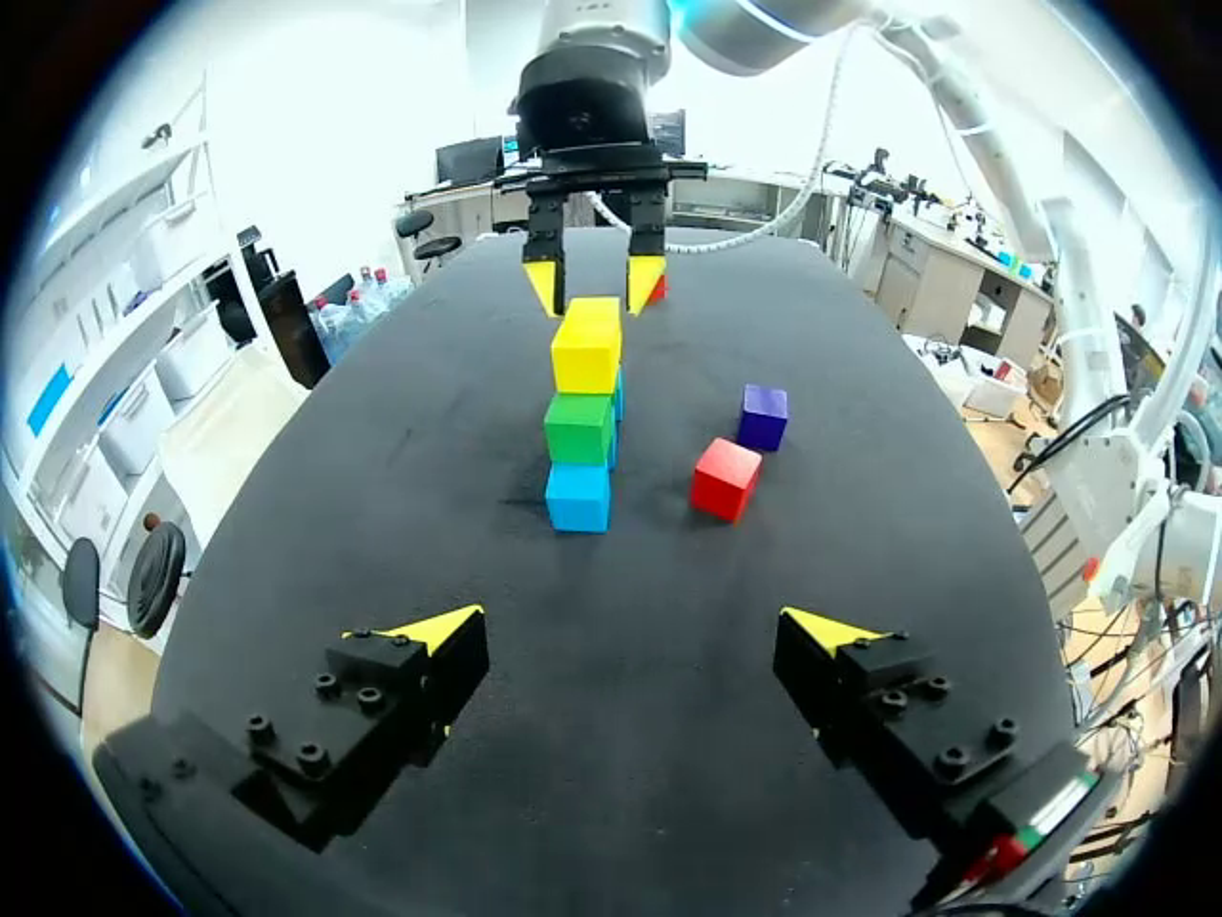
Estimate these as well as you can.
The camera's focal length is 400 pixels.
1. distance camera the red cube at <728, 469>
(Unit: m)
About 0.214 m.
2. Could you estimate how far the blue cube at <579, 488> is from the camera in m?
About 0.206 m.
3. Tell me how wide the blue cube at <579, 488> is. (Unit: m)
About 0.032 m.
